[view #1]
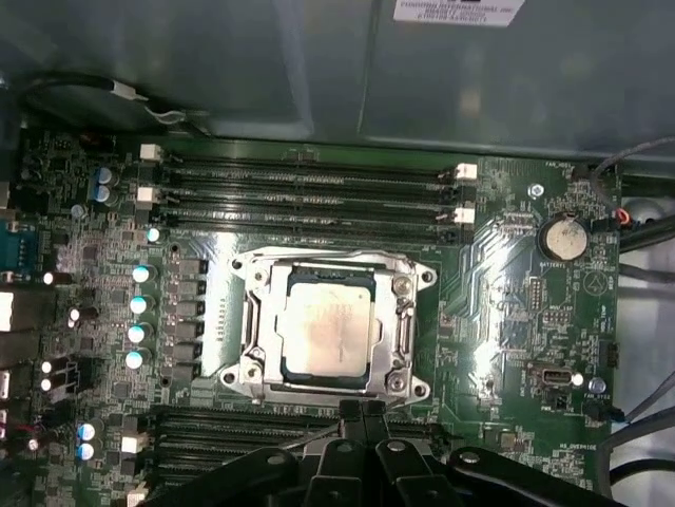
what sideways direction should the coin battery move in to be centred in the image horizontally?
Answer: left
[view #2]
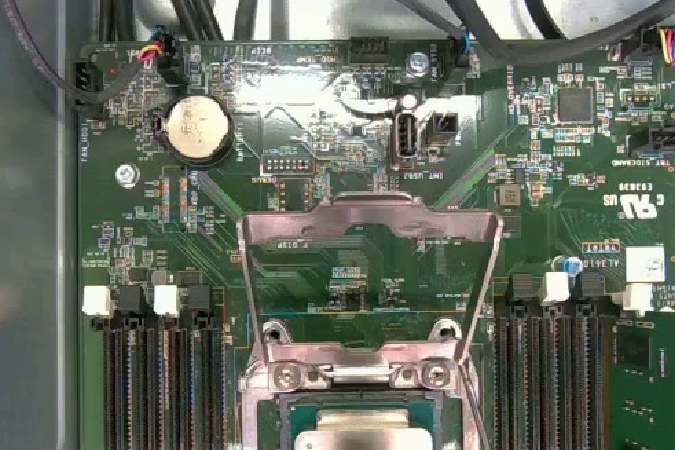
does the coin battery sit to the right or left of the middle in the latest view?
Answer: left
